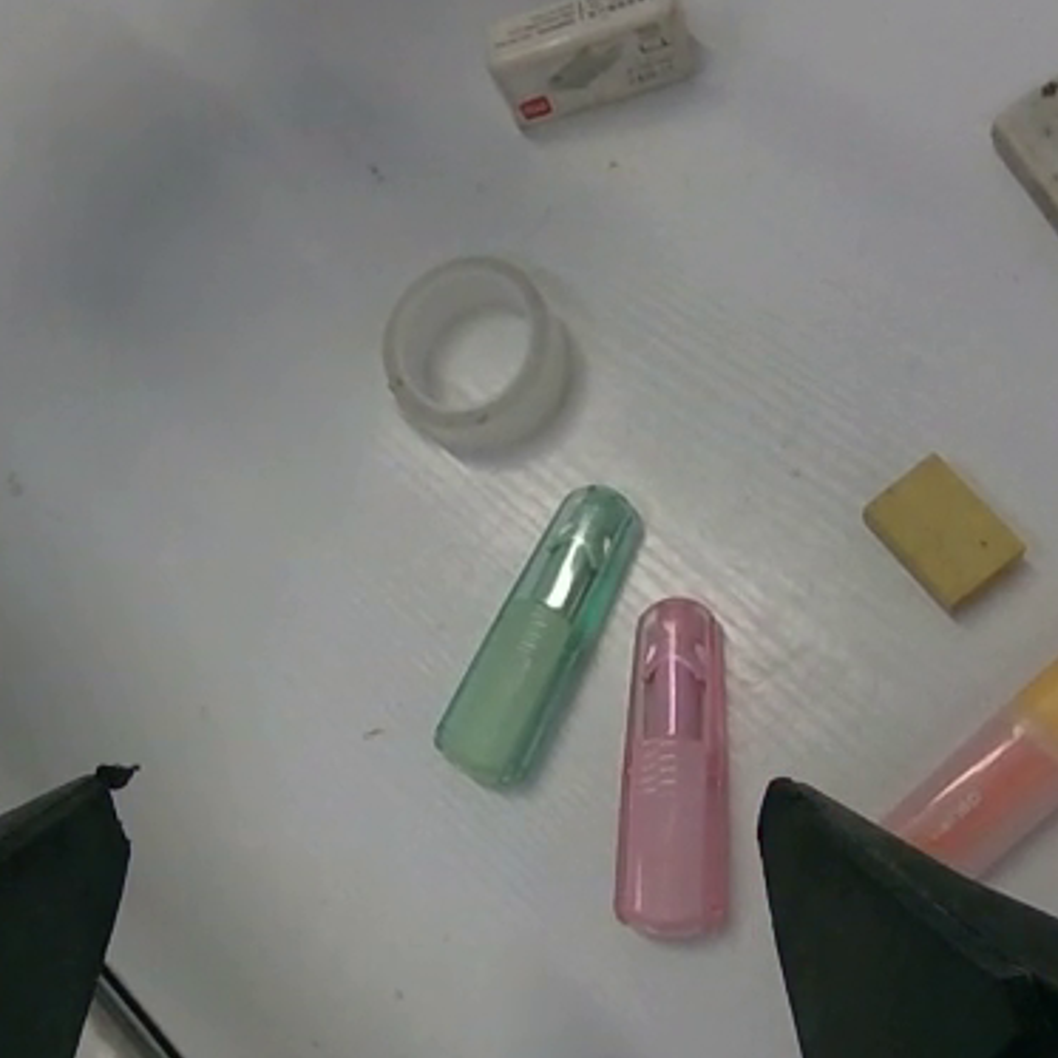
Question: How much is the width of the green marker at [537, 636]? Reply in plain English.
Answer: Something like 2.7cm.

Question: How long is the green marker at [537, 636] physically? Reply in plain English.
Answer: It comes to about 8.5cm.

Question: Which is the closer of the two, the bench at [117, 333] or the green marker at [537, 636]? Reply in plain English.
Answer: The green marker is closer.

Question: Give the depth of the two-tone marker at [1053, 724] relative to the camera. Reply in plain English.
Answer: Roughly 24.5cm.

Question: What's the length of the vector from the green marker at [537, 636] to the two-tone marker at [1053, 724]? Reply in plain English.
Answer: Roughly 12.4cm.

